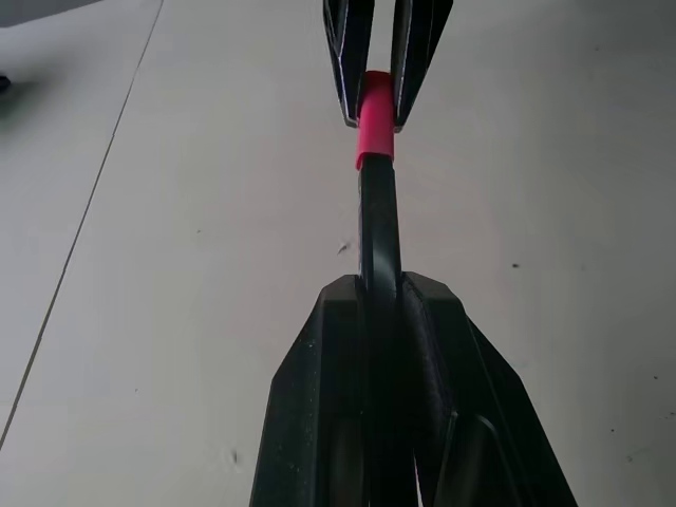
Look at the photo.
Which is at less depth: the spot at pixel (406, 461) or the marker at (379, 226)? The nearer to the camera, of the spot at pixel (406, 461) and the marker at (379, 226), is the spot at pixel (406, 461).
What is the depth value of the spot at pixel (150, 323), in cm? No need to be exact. The range from the camera to the spot at pixel (150, 323) is 19 cm.
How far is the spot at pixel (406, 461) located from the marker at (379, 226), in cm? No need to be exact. The segment joining the spot at pixel (406, 461) and the marker at (379, 226) has a length of 5 cm.
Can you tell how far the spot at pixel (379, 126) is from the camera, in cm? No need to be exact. The spot at pixel (379, 126) lies at roughly 11 cm from the camera.
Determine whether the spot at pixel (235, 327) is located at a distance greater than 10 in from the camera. no
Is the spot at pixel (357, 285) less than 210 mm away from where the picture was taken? yes
